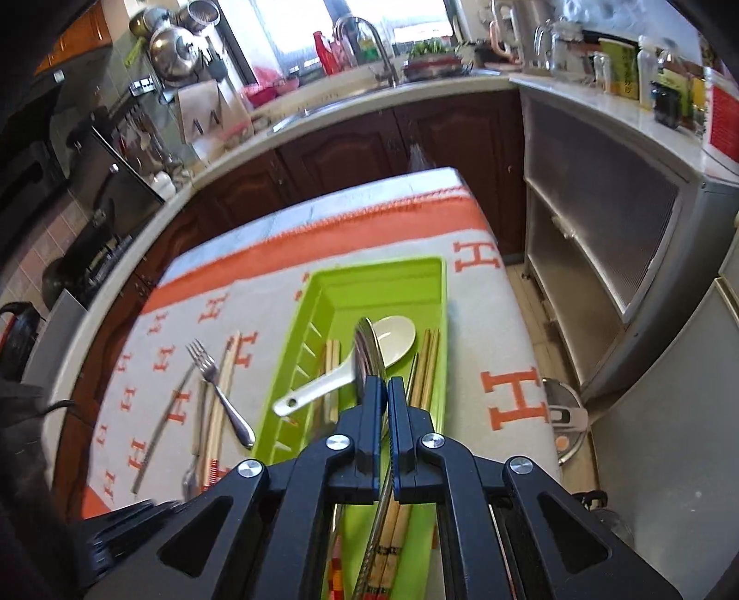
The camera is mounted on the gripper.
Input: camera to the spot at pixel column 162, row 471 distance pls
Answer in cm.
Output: Roughly 20.6 cm.
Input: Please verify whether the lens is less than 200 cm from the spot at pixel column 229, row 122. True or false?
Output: True.
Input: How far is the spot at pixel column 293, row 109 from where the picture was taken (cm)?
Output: Roughly 102.2 cm.
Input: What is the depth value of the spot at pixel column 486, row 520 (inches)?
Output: Roughly 1.9 in.
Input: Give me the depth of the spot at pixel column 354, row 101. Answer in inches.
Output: Roughly 25.1 in.
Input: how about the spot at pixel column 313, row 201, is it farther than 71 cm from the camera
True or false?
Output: False.
